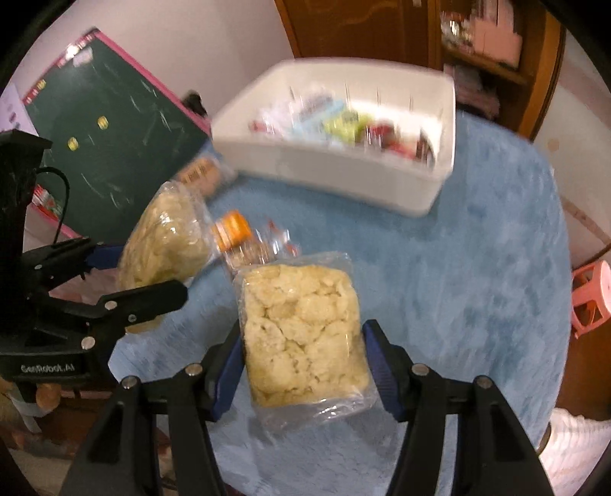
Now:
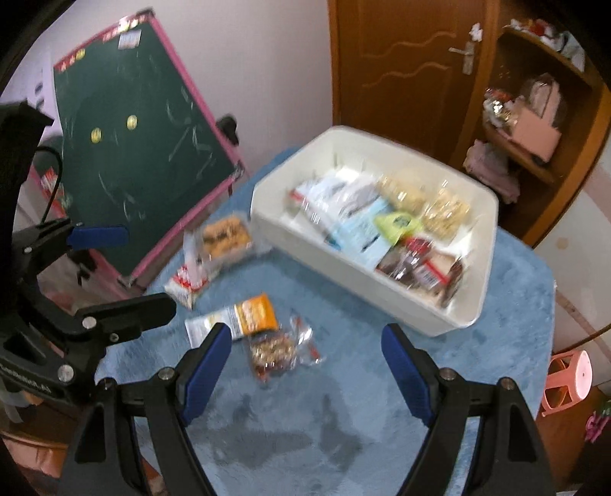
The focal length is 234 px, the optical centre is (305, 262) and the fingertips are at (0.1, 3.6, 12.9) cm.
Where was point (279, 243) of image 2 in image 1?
[243, 162]
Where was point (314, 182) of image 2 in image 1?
[271, 109]
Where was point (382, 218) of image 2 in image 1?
[338, 114]
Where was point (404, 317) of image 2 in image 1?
[378, 193]
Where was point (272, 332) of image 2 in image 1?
[247, 242]
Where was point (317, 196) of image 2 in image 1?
[275, 117]
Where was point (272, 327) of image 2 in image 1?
[246, 237]
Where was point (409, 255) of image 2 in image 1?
[371, 139]
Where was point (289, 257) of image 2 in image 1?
[256, 176]
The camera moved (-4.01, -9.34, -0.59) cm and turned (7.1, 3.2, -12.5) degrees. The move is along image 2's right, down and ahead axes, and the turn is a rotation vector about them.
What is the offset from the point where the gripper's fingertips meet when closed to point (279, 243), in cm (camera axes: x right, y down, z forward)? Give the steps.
Match in image 1: (243, 162)
Lens distortion: too large to triangulate
Estimated depth ≈ 32.2 cm
Right of the camera = (x - centre x) × depth / focal length = (279 - 305) × 32.2 / 234 = -3.6 cm
Down from the camera = (y - centre y) × depth / focal length = (243 - 262) × 32.2 / 234 = -2.6 cm
Offset = (right, down, depth) - fingertips = (-3.6, -2.6, 32.2) - (0.1, 3.6, 12.9) = (-3.7, -6.2, 19.3) cm
If I closed now, would that point be between the fingertips? no
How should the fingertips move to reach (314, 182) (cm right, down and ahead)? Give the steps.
Match in image 1: (271, 109)
Lens distortion: too large to triangulate
Estimated depth ≈ 34.6 cm
Right of the camera ≈ 1.2 cm
Down from the camera ≈ -12.3 cm
Offset = (right, down, depth) - fingertips = (1.2, -12.3, 34.6) - (0.1, 3.6, 12.9) = (1.1, -15.9, 21.7) cm
If I closed now, would that point be between the fingertips? no
